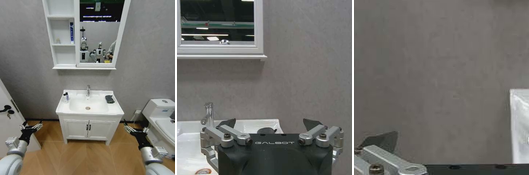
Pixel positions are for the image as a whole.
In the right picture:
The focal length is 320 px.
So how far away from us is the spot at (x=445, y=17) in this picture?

~0.859 metres

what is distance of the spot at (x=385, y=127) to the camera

~0.978 metres

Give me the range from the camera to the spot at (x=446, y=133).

~0.951 metres

